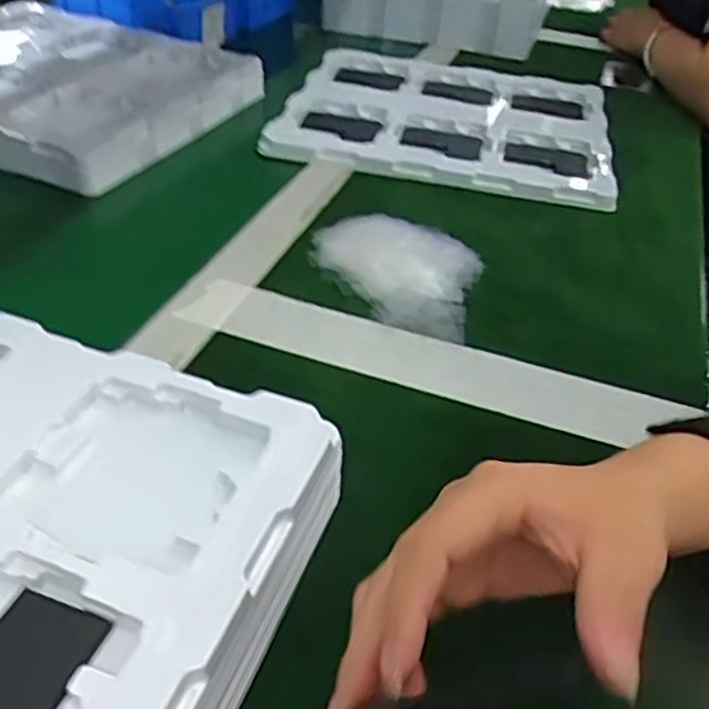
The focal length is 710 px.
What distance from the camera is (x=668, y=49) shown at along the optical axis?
2.496 ft

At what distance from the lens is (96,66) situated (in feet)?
2.324

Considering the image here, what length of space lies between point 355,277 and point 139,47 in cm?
43.5

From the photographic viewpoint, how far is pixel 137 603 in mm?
252

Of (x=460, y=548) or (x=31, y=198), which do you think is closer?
(x=460, y=548)

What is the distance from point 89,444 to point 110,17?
2.162 feet

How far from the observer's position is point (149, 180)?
0.611m

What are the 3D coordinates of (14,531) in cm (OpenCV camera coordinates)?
(-13.0, 6.8, 27.3)

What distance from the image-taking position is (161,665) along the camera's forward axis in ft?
0.771

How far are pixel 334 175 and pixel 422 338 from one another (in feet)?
0.793

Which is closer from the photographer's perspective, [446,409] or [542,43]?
[446,409]

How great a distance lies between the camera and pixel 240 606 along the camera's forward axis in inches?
10.06

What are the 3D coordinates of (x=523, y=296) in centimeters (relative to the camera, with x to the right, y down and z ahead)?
(12.0, -4.1, 50.7)

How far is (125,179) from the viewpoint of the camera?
0.606m

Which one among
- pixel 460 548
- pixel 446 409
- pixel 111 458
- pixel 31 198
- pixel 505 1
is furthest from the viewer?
pixel 505 1

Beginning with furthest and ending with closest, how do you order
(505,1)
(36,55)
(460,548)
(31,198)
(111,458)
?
(505,1)
(36,55)
(31,198)
(111,458)
(460,548)

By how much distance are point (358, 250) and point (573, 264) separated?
6.42 inches

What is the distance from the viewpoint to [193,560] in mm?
271

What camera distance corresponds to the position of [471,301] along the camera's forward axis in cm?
49.3

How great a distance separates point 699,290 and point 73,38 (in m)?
0.666

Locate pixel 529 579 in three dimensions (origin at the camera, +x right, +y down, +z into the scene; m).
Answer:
(0.070, 0.090, 0.286)

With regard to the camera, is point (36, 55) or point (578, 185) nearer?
point (578, 185)

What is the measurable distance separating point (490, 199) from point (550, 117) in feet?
0.548
